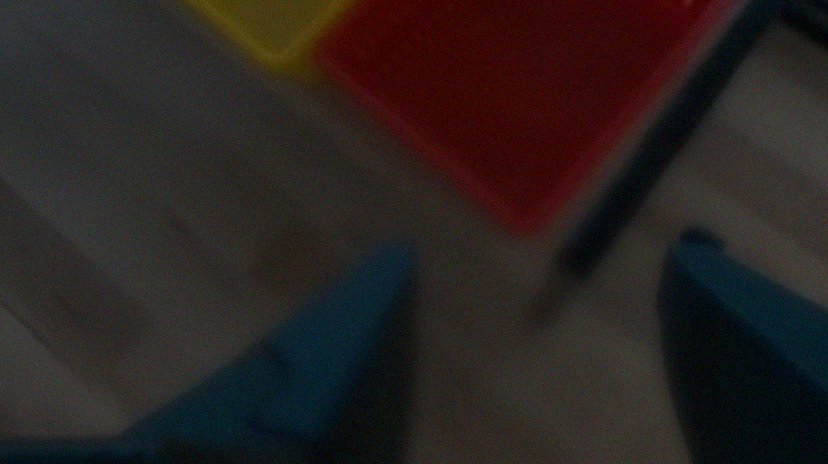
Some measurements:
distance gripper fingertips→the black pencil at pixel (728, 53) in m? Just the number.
0.164
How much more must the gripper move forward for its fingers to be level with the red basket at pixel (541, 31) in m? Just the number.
0.294
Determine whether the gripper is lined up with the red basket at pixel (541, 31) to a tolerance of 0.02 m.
No.
